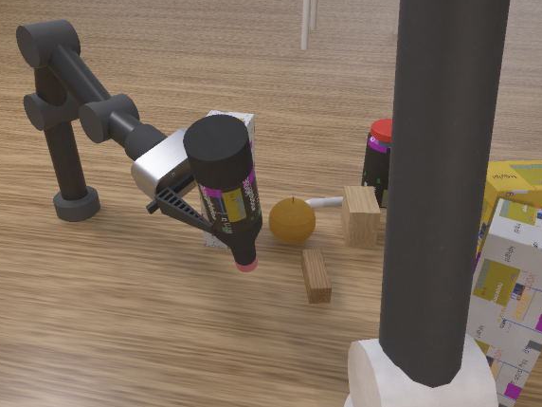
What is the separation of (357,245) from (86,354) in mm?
408

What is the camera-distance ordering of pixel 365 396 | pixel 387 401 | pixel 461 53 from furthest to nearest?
pixel 365 396
pixel 387 401
pixel 461 53

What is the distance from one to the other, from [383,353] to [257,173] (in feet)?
1.892

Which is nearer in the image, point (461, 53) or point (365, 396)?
point (461, 53)

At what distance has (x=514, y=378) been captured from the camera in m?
0.425

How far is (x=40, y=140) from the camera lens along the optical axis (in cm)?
101.1

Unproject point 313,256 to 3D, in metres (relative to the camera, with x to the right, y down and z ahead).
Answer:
(0.060, 0.075, 0.634)

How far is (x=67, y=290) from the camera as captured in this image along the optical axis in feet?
2.003

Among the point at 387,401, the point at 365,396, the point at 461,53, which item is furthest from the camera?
the point at 365,396

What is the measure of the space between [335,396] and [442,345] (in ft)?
0.612

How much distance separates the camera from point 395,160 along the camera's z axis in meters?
0.316

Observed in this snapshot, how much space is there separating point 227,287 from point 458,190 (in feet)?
1.289

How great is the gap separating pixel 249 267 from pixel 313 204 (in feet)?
0.811

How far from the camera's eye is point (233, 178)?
0.413m

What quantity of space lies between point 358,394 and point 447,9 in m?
0.314

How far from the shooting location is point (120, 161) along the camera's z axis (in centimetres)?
93.1

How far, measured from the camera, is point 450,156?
0.289m

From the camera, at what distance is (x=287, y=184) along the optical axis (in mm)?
862

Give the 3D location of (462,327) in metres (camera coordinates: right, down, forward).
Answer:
(0.147, 0.095, 0.340)

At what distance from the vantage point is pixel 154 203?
1.665ft

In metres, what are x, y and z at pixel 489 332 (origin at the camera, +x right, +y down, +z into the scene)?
(0.205, 0.121, 0.417)

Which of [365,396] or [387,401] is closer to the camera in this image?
[387,401]
